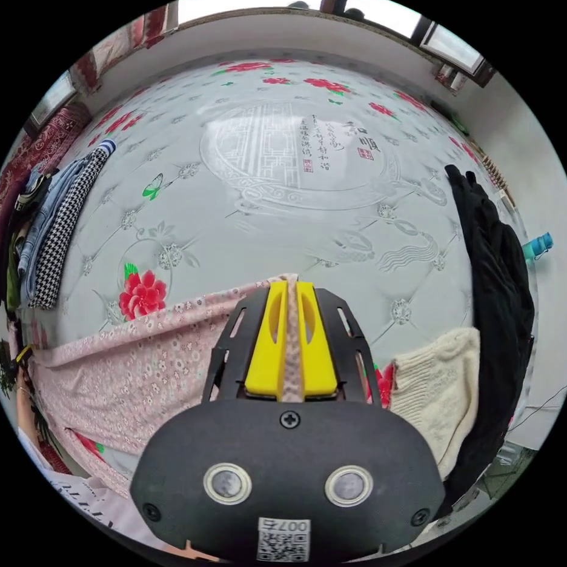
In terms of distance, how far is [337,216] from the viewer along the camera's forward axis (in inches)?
6.75

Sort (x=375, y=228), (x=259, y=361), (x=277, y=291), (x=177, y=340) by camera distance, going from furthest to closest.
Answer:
(x=375, y=228)
(x=177, y=340)
(x=277, y=291)
(x=259, y=361)

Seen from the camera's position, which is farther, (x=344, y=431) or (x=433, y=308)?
(x=433, y=308)

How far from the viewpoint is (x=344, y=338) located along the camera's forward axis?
74 mm

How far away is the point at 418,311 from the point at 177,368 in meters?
0.265

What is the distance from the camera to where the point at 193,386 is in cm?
13.1

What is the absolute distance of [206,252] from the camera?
156 mm

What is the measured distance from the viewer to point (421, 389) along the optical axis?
136 mm

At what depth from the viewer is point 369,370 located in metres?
0.061

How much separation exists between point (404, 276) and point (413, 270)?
0.019 meters

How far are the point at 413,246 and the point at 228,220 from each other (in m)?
0.220

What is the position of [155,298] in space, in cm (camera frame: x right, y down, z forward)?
(-13.0, 1.5, 14.4)

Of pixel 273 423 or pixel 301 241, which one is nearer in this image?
pixel 273 423

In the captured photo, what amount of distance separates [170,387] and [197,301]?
0.316 feet

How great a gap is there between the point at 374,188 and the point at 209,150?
0.228 meters

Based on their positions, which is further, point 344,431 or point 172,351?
point 172,351

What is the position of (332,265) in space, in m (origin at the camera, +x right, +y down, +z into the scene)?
(0.048, -0.018, 0.162)

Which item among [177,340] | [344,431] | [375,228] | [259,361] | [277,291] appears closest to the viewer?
[344,431]

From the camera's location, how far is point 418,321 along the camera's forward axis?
0.515 ft

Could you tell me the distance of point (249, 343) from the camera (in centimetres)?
7.4

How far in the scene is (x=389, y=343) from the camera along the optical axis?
0.151 metres

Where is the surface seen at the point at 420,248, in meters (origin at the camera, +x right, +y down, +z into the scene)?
(0.176, -0.047, 0.173)

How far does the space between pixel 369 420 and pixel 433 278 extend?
21.5cm
